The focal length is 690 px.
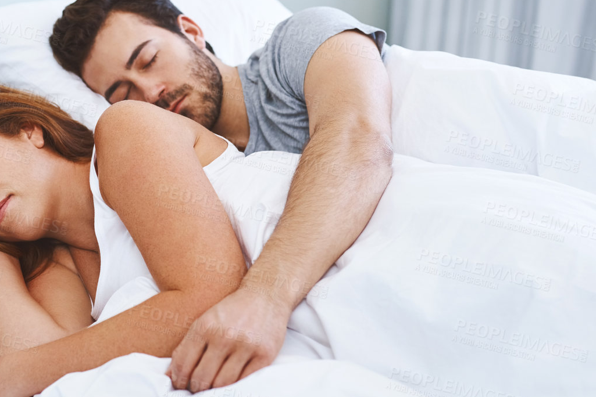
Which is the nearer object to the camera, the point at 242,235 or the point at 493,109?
the point at 242,235

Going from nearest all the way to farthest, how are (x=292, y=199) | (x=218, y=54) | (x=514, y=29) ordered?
(x=292, y=199) < (x=218, y=54) < (x=514, y=29)

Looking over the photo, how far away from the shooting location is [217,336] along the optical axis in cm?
82

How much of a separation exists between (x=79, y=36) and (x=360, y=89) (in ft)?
2.27

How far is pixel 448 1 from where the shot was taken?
2.79 m

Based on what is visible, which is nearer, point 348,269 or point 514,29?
point 348,269

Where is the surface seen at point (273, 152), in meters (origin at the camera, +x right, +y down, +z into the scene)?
(-0.05, -0.08, 1.26)

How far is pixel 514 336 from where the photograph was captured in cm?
78

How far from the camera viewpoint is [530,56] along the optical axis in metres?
2.58

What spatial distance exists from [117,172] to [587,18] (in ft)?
6.50

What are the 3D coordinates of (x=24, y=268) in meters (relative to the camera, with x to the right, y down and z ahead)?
(-0.52, 0.13, 1.26)

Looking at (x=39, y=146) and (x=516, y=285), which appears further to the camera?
(x=39, y=146)

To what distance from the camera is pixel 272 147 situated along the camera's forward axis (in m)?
1.51

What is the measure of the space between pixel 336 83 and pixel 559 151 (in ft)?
1.30

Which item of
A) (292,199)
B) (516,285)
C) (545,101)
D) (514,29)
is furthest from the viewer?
(514,29)

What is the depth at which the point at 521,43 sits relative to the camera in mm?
2604

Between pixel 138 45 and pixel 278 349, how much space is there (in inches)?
36.2

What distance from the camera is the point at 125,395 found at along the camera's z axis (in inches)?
31.1

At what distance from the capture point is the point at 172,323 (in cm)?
90

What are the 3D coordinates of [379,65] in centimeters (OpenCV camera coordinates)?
(16, -26, 138)

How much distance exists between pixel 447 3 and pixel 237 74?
1471mm

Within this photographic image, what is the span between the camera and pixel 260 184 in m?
1.13

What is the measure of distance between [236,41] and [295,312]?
1.17m
